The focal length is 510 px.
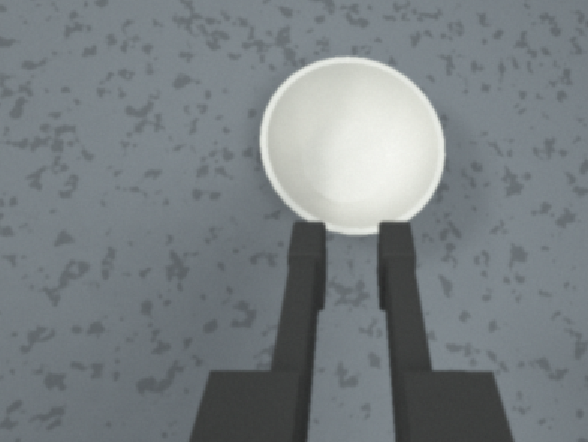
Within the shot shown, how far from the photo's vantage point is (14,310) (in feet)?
0.824

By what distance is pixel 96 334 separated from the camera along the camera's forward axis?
9.89 inches

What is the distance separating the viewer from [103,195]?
0.864 feet

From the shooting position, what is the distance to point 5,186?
0.261 meters

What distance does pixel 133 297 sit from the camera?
10.05 inches

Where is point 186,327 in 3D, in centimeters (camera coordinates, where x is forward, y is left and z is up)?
(25.4, 5.0, -5.0)

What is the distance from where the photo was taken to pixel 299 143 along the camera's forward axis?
26.8cm

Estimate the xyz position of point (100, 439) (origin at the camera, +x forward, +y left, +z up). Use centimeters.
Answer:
(24.3, 8.4, -9.5)

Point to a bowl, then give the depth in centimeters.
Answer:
(352, 144), 27.2 centimeters

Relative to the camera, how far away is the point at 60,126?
26.9 centimetres

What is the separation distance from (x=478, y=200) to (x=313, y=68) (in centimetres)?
11.7

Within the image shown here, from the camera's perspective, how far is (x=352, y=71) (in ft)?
0.835
